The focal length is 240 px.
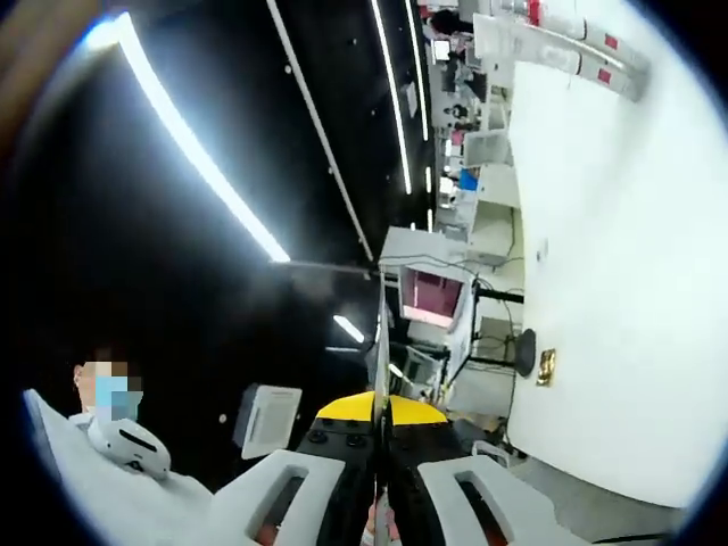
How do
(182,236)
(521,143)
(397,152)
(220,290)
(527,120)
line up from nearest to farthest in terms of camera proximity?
1. (527,120)
2. (521,143)
3. (182,236)
4. (220,290)
5. (397,152)

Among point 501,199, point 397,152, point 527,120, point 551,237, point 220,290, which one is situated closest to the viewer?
point 551,237

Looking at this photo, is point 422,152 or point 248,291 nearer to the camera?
point 248,291

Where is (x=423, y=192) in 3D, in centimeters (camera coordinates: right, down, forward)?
(117.3, -249.2, 605.5)

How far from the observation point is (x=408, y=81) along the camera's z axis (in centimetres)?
410.4

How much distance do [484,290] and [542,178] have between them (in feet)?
1.617

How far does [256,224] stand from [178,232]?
69.3 centimetres

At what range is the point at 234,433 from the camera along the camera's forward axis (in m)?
1.858

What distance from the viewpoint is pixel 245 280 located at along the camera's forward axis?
2088mm

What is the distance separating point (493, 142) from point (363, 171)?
8.826 ft

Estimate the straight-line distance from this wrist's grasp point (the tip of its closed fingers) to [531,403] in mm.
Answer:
363

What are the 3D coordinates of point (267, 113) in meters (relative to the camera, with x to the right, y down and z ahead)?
(-1.131, -1.742, 1.770)

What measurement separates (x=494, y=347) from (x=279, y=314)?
235.4cm

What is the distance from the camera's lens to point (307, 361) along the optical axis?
3.199 metres

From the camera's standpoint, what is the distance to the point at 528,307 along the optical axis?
1.586ft

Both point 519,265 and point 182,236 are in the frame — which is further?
point 519,265

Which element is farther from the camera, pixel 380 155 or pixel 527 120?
pixel 380 155

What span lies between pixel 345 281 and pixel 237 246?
173.9 centimetres

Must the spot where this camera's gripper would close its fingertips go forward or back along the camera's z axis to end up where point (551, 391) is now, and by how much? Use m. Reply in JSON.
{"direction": "forward", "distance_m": 0.147}

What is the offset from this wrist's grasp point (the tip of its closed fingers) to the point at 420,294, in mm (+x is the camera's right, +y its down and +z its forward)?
(133, -25, 724)

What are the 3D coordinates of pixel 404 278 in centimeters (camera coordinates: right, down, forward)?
(8.3, -2.6, 81.5)

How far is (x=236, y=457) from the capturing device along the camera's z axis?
184.7 cm

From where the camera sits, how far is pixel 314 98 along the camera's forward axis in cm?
223.5

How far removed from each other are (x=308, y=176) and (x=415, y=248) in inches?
104.19

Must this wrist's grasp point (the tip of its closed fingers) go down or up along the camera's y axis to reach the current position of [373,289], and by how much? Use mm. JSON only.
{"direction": "up", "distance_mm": 44}

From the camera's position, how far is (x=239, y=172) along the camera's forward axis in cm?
177.4

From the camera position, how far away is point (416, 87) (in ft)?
13.590
